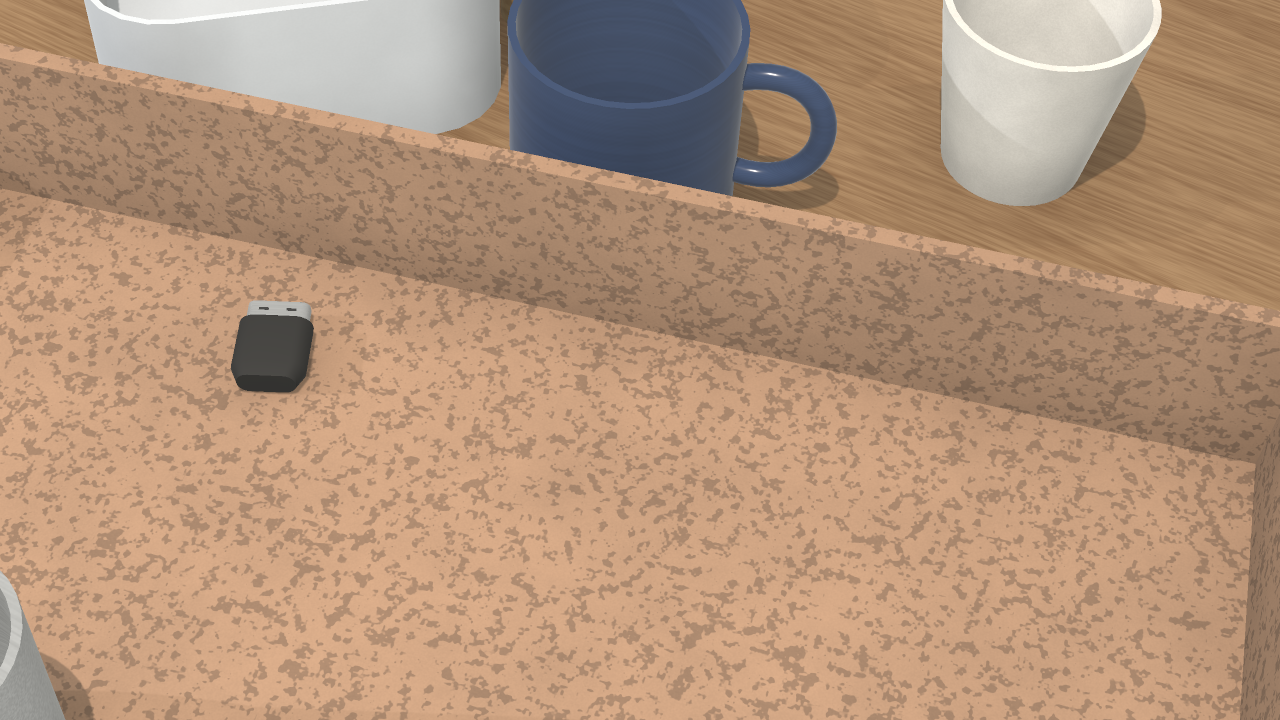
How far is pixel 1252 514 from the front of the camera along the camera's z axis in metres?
0.68

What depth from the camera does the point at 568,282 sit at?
71.3 centimetres

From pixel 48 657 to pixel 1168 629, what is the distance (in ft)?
1.22

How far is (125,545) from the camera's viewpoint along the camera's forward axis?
2.141ft

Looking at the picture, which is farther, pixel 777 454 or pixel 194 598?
pixel 777 454

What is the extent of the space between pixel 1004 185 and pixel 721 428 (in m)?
0.17

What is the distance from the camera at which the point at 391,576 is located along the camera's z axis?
2.129 feet

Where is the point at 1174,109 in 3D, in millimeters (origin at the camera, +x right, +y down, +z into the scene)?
(227, -106, 816)

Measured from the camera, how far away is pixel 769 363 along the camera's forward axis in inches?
28.13

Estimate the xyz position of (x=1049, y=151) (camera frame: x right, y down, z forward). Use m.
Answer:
(0.159, -0.081, 0.745)

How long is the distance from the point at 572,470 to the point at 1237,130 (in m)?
0.33

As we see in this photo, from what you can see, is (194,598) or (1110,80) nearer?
(194,598)

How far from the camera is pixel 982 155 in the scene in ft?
2.48

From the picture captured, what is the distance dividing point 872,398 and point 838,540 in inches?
2.57

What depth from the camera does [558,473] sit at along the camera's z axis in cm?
67.9

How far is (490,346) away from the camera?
71.4 cm

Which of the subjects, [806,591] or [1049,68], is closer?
[806,591]
